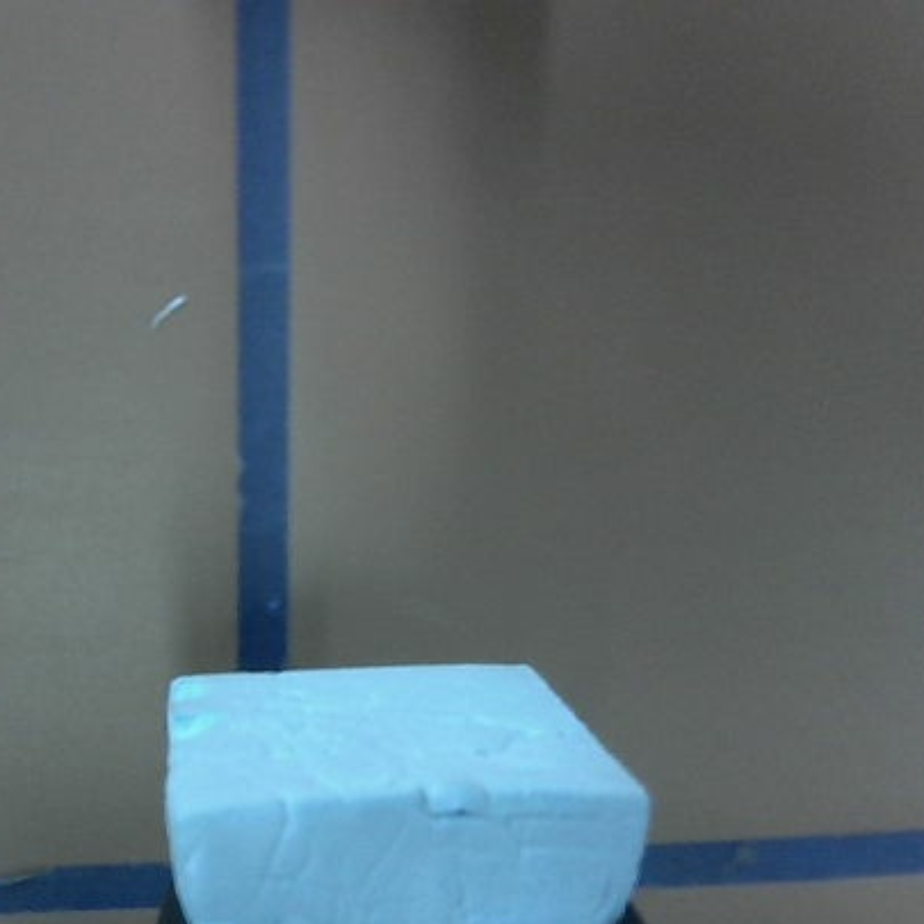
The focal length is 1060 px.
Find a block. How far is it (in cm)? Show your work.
Position in the image: (404, 843)
Edge pixels: (176, 880), (633, 880)
Apparent size = 633 - 176 = 457 px
Actual size ≈ 5.7 cm
Distance from the camera = focal length * actual size / apparent size = 1060 * 5.7 / 457 = 13.2 cm
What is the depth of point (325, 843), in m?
0.132
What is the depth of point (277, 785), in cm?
13.5
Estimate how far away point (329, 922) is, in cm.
13.3
